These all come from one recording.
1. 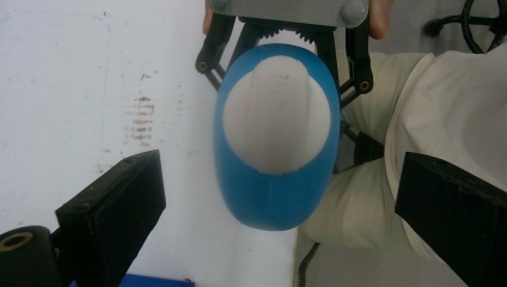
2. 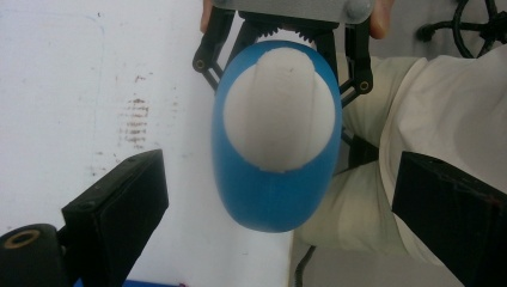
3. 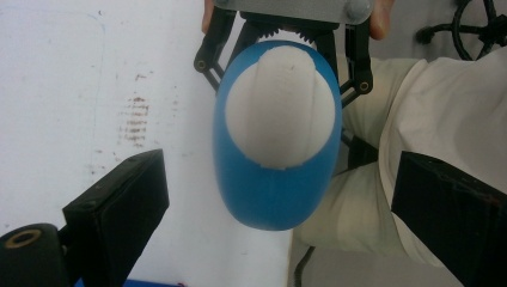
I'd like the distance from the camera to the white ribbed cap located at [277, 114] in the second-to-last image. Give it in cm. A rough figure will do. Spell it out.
Seven centimetres.
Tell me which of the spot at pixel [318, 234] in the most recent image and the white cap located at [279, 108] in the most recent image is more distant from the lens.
The spot at pixel [318, 234] in the most recent image.
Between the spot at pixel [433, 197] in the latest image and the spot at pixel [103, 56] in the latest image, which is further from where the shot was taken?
The spot at pixel [103, 56] in the latest image.
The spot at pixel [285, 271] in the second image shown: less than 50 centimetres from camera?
Yep.
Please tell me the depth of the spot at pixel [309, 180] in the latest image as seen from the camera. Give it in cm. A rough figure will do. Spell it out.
Nine centimetres.
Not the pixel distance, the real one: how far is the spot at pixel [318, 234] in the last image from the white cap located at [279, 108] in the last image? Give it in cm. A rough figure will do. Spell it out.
Forty-eight centimetres.
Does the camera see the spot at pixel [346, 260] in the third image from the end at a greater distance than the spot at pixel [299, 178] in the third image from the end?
Yep.
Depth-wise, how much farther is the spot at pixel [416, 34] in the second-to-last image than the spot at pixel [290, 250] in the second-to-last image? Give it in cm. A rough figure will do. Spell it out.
Sixty-four centimetres.
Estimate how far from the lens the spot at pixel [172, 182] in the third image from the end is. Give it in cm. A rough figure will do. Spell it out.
Thirty-eight centimetres.
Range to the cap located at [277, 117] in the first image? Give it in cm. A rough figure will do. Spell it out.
Eight centimetres.
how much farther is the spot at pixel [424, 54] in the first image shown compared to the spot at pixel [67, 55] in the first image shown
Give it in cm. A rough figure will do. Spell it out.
Nine centimetres.
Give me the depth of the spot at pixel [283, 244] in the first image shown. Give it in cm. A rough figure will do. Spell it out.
Thirty-seven centimetres.
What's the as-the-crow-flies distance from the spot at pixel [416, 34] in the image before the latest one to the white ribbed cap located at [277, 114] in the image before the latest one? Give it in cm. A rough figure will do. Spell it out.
One hundred nineteen centimetres.
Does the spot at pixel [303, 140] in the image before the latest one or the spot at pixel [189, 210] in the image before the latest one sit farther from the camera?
The spot at pixel [189, 210] in the image before the latest one.
